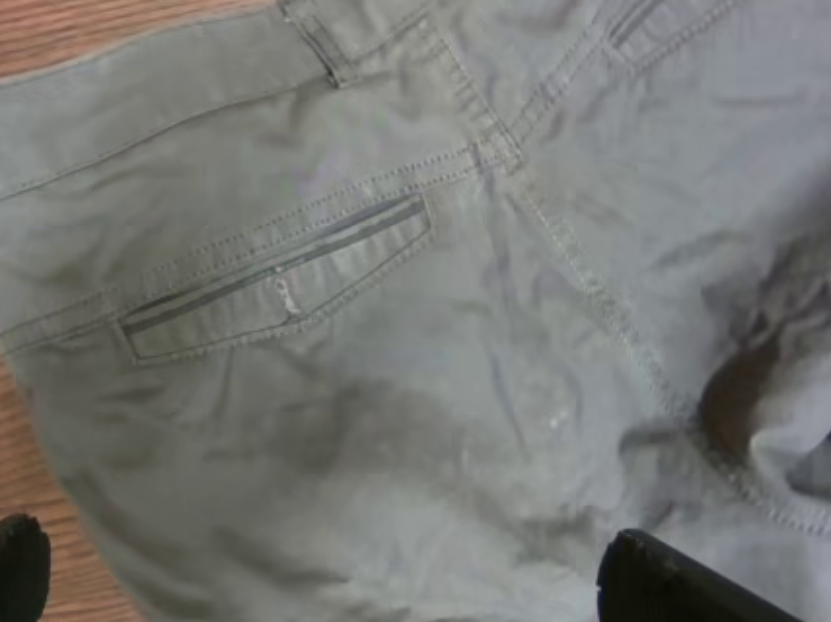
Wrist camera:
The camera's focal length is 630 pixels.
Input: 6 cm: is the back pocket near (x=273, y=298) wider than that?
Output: Nope.
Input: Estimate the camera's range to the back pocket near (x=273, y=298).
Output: The depth is 27.5 cm.
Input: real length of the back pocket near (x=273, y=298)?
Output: Looks like 14.0 cm.
